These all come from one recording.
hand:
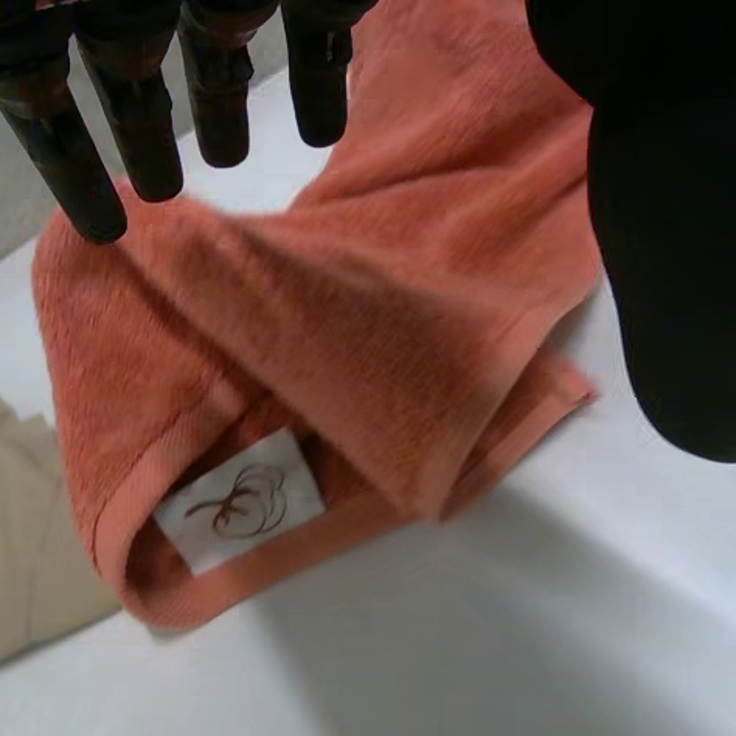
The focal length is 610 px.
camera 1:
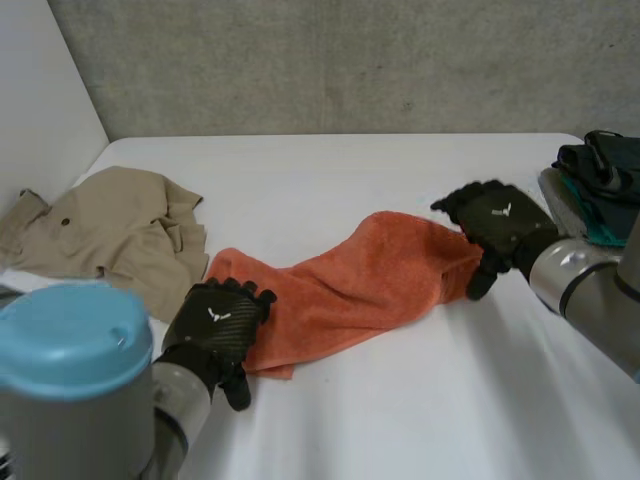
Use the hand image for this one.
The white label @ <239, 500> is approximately 1.2 in in width.
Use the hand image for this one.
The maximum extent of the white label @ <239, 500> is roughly 2.1 in.
